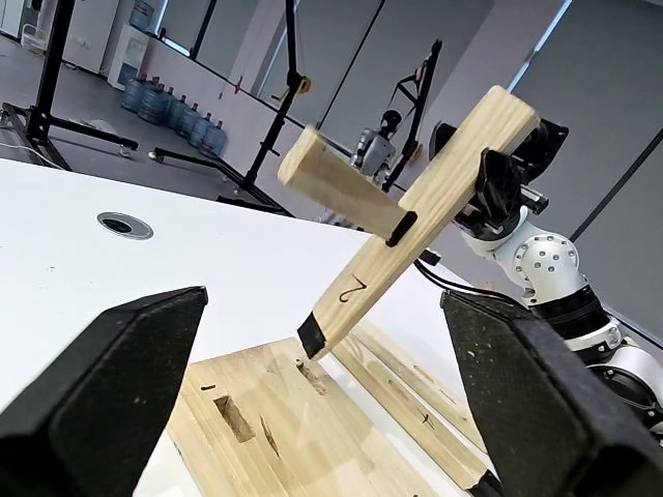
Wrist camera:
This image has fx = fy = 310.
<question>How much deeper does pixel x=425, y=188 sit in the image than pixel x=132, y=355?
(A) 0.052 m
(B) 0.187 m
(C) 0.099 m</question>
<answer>(B) 0.187 m</answer>
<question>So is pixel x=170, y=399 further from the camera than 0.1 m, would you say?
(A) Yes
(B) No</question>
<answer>(B) No</answer>
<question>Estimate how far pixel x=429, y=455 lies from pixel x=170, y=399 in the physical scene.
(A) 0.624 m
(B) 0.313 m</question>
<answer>(B) 0.313 m</answer>
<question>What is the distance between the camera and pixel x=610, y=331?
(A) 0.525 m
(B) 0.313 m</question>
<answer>(B) 0.313 m</answer>
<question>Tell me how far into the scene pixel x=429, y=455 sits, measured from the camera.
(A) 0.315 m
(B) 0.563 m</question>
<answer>(A) 0.315 m</answer>
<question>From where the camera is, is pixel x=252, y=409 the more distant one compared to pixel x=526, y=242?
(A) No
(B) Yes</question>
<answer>(A) No</answer>
